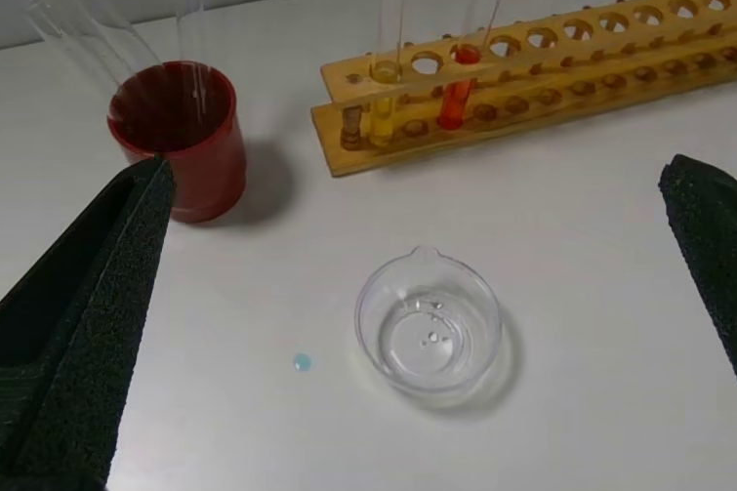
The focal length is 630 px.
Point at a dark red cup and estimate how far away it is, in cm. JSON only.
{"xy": [158, 127], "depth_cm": 44.1}
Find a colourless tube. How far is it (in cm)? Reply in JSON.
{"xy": [388, 73], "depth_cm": 43.4}
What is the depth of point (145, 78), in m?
0.422
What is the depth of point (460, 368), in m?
0.401
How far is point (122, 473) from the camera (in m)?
0.364
